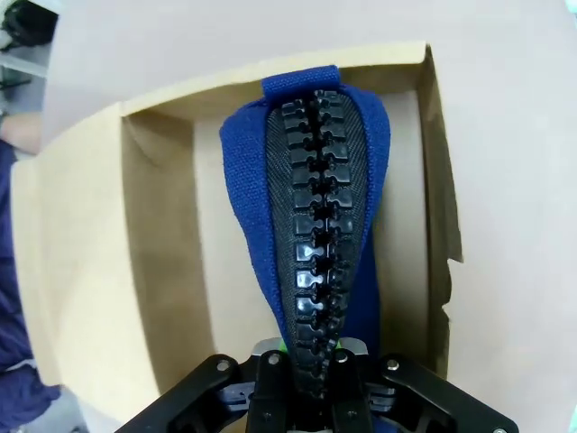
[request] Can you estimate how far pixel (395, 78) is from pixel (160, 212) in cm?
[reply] 17.9
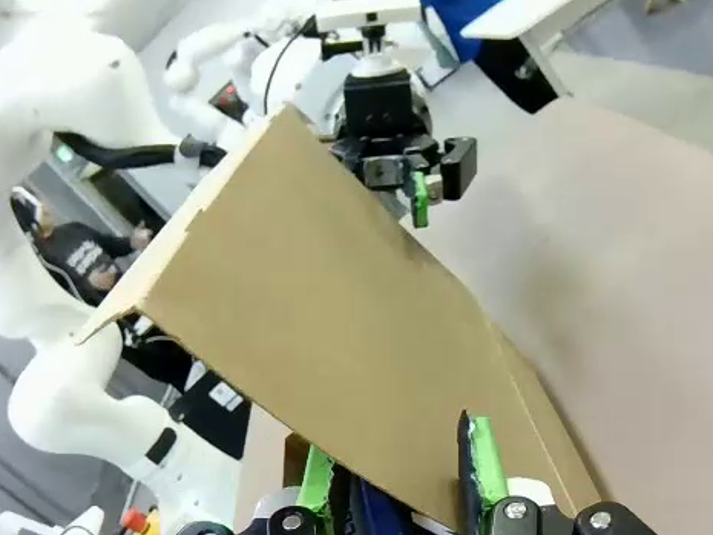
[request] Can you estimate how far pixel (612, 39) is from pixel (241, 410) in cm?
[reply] 310.2
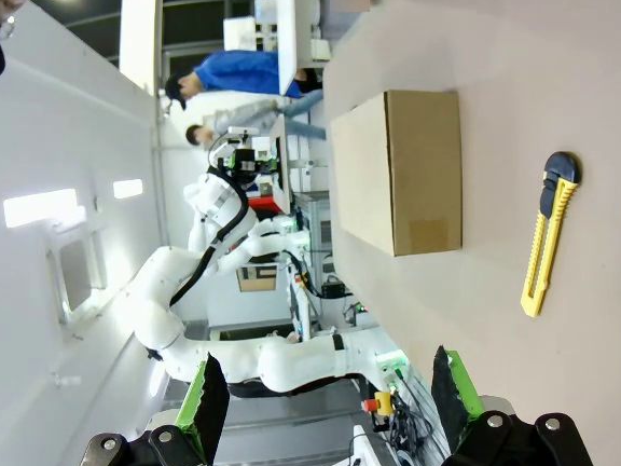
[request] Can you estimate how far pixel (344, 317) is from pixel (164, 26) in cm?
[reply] 568.1
